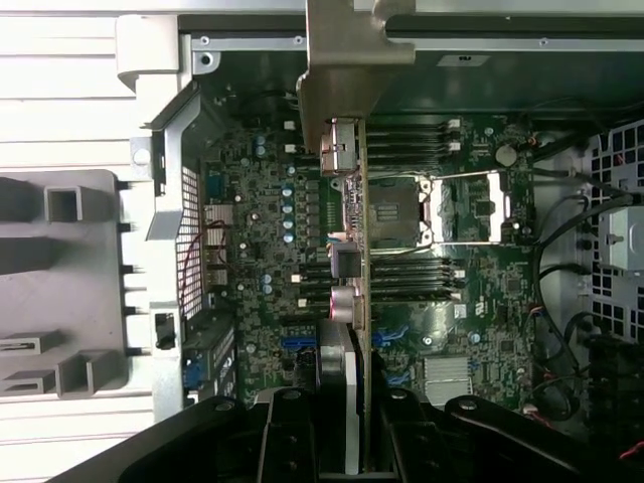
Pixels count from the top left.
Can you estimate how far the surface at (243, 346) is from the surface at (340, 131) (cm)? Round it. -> about 28 cm
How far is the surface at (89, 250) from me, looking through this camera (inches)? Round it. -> about 14 in
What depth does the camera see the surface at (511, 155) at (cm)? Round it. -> about 36 cm
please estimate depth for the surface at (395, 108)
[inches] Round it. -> about 14 in
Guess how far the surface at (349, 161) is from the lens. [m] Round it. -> about 0.12 m
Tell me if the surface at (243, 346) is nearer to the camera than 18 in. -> yes
